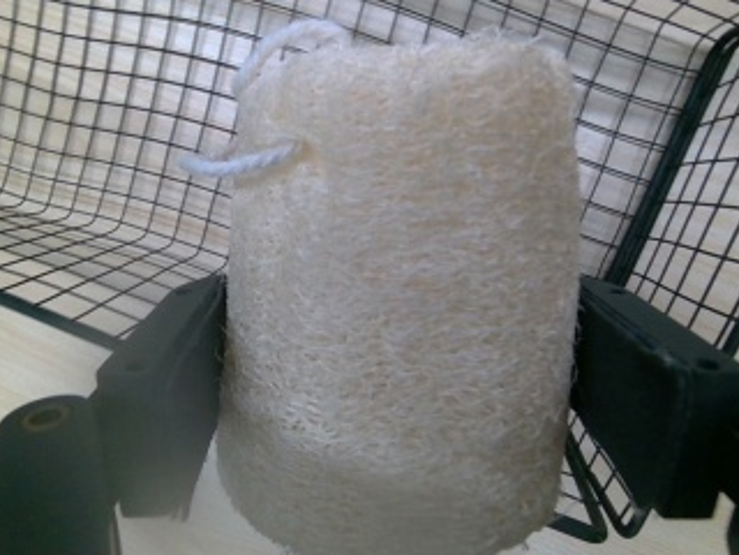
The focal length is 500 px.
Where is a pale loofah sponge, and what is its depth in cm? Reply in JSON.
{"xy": [402, 301], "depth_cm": 6.8}
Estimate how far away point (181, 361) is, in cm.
7.1
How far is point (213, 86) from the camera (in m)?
0.208
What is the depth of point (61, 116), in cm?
22.6
